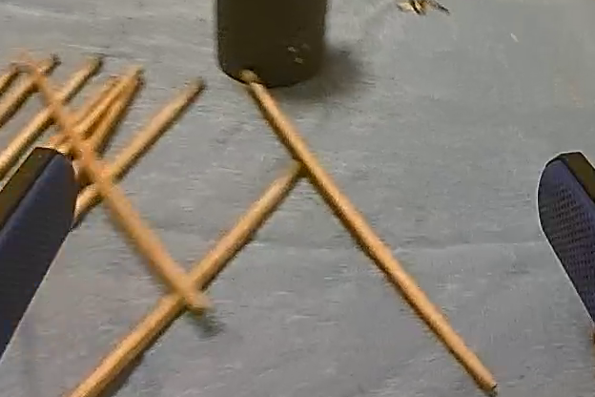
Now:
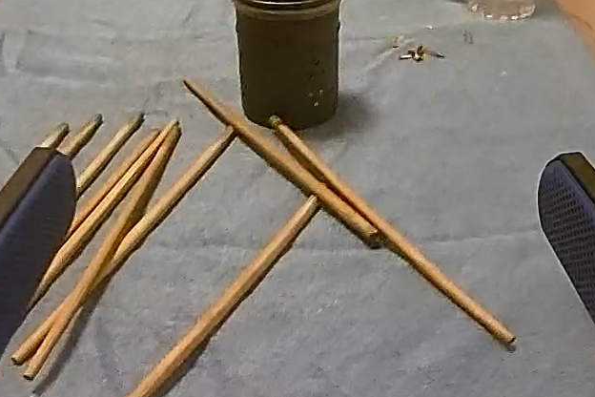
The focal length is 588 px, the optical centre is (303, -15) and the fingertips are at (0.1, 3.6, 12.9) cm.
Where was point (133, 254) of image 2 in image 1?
[72, 232]
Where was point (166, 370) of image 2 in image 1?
[92, 390]
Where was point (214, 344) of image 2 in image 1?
[150, 358]
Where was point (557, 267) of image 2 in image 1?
[553, 275]
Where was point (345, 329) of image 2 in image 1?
[303, 354]
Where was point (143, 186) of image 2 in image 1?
[93, 147]
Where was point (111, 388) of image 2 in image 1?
out of view
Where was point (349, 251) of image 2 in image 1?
[319, 251]
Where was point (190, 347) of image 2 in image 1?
[124, 359]
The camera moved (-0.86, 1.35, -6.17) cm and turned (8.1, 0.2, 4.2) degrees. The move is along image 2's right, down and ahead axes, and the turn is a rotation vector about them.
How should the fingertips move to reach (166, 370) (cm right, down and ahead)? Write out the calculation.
Match in image 1: (92, 390)
Lens distortion: too large to triangulate
Depth ≈ 21.1 cm
Right of the camera ≈ -6.0 cm
Down from the camera ≈ 16.8 cm
Offset = (right, down, depth) - fingertips = (-6.0, 16.8, 21.1) - (0.1, 3.6, 12.9) = (-6.1, 13.2, 8.2) cm
Is that point where the fingertips would close? no
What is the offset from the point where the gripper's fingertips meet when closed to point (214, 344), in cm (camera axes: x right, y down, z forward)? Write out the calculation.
Match in image 1: (150, 358)
Lens distortion: too large to triangulate
Depth ≈ 23.4 cm
Right of the camera ≈ -4.1 cm
Down from the camera ≈ 16.6 cm
Offset = (right, down, depth) - fingertips = (-4.1, 16.6, 23.4) - (0.1, 3.6, 12.9) = (-4.2, 13.0, 10.5) cm
Is that point where the fingertips would close? no
